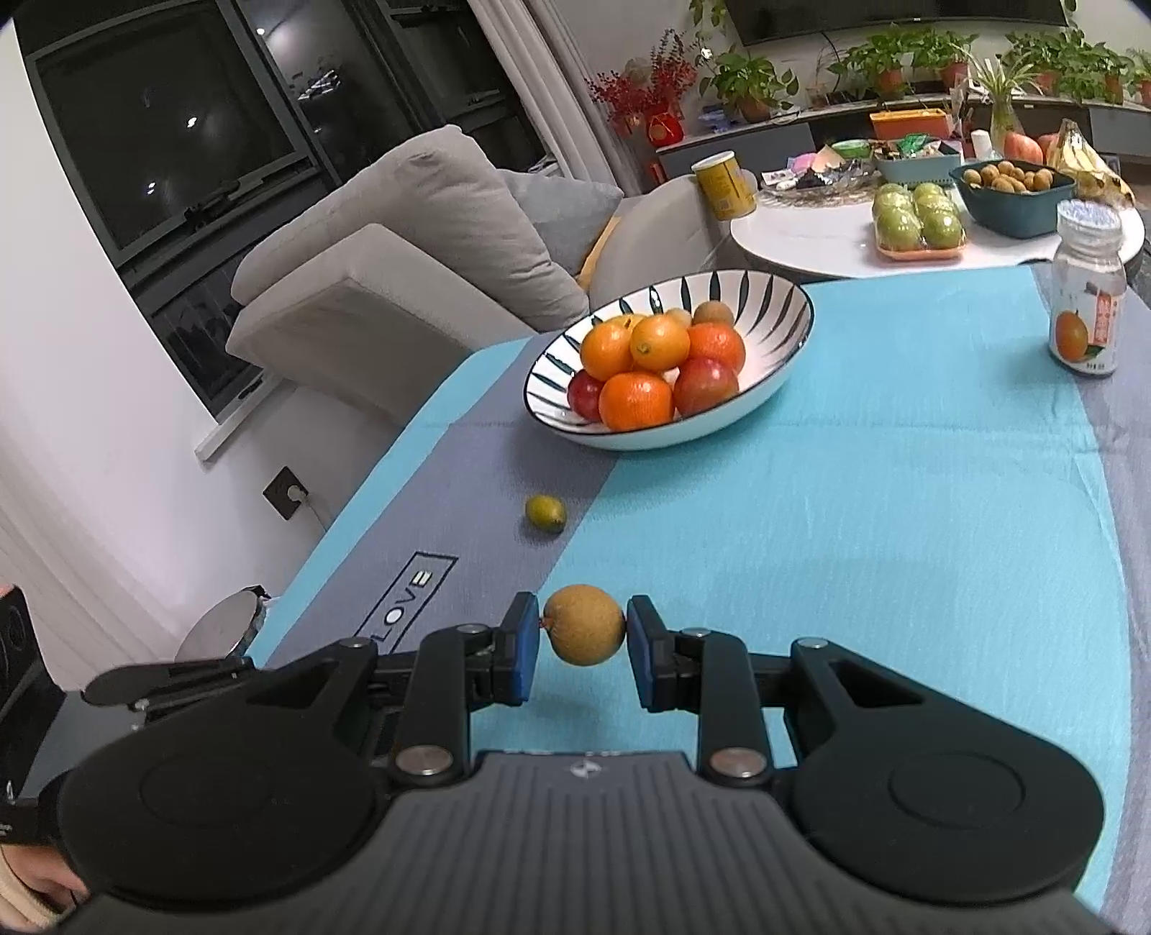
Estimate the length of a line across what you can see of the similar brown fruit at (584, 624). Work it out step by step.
True span ≈ 2.2 cm
Endpoints: (568, 585), (601, 662)
Span in the image = √((601 - 568)² + (662 - 585)²) = 84 px
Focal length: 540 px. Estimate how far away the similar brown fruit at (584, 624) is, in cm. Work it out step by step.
Distance from the camera = focal length × true span / span in the image = 540 × 2.2 / 84 = 14.1 cm
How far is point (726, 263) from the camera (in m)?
0.997
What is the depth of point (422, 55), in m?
1.501
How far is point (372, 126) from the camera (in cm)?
136.7
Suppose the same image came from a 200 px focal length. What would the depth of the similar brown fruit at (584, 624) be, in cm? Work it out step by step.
Distance from the camera = focal length × true span / span in the image = 200 × 2.2 / 84 = 5.2 cm
